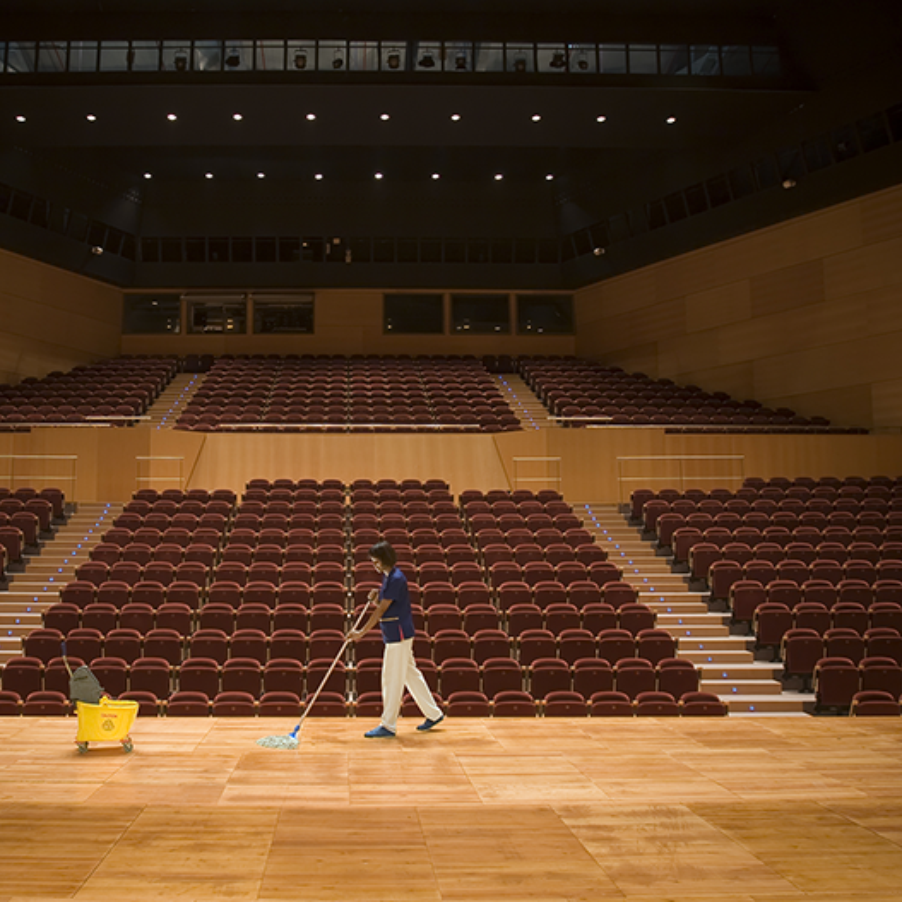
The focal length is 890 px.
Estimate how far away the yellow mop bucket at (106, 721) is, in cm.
394.3
